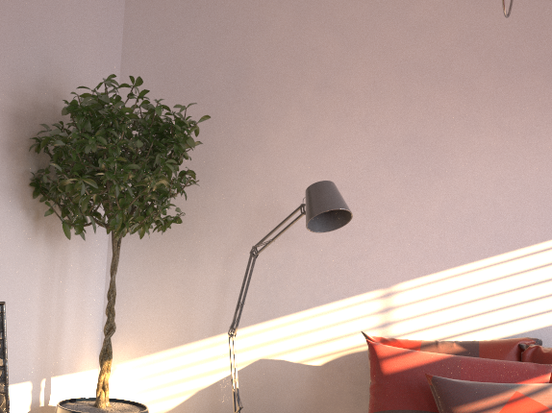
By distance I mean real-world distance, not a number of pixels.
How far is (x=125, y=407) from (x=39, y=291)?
0.67 m

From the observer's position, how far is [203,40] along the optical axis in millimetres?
4389

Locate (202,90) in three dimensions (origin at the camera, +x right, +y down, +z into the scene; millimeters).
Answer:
(-370, -575, 4369)

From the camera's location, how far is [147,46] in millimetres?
4489

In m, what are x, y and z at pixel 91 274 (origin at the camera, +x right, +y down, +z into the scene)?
(-0.94, 0.35, 4.34)

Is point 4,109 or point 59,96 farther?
point 59,96

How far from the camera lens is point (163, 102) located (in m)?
4.43

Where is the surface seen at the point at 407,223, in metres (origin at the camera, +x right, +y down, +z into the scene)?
(0.61, 0.08, 3.98)

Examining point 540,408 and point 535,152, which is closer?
point 540,408

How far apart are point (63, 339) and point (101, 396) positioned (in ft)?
1.54

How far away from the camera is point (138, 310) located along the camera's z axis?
4.39m

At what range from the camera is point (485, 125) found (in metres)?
3.90

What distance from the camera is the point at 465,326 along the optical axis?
151 inches

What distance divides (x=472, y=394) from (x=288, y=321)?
1.24 metres

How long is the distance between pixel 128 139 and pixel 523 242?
1859 millimetres

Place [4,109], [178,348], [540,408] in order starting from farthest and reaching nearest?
1. [178,348]
2. [4,109]
3. [540,408]

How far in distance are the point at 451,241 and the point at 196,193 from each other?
4.25 feet

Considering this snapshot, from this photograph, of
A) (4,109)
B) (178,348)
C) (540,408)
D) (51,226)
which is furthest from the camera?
(178,348)

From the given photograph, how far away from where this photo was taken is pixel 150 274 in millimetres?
4383

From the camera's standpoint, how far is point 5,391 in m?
3.35

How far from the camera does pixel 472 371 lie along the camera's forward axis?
3.32 meters

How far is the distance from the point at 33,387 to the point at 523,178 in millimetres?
2427

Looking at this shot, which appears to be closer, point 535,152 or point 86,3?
point 535,152
